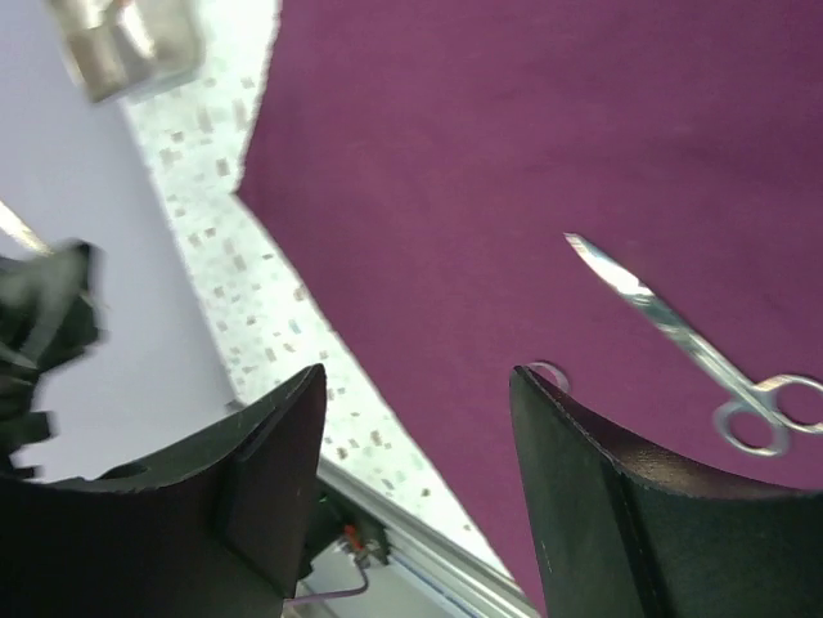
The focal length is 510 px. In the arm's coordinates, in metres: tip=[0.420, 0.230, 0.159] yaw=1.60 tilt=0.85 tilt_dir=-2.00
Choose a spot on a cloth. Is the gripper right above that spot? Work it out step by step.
Cloth: at (435, 138)
Spot straight below the gripper: (637, 246)
Offset right in the image ≈ -0.127 m
Offset up in the image ≈ 0.031 m
Image right, in the arm's axes = (cos(yaw), sin(yaw)) = (cos(1.60), sin(1.60)) = (-0.029, 1.000)
Image up, in the arm's axes = (-sin(yaw), cos(yaw)) = (-1.000, -0.029)
Move = offset right × image right + offset up × image up = -0.127 × (-0.029, 1.000) + 0.031 × (-1.000, -0.029) = (-0.027, -0.128) m
Target = tip + move = (0.420, 0.230) + (-0.027, -0.128) = (0.393, 0.102) m
Distance to move = √((-0.027)² + (-0.128)²) = 0.131 m
Lined up (within 0.02 m)? 0.131 ≥ 0.02, so no
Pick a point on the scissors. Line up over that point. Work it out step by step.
Scissors: at (752, 398)
Spot straight below the gripper: (637, 246)
Offset right in the image ≈ 0.064 m
Offset up in the image ≈ -0.055 m
Image right, in the arm's axes = (cos(yaw), sin(yaw)) = (cos(1.60), sin(1.60)) = (-0.029, 1.000)
Image up, in the arm's axes = (-sin(yaw), cos(yaw)) = (-1.000, -0.029)
Move = offset right × image right + offset up × image up = 0.064 × (-0.029, 1.000) + (-0.055) × (-1.000, -0.029) = (0.053, 0.066) m
Target = tip + move = (0.420, 0.230) + (0.053, 0.066) = (0.473, 0.296) m
Distance to move = √(0.053² + 0.066²) = 0.085 m
Lined up before the move (within 0.02 m)? 0.085 ≥ 0.02, so no
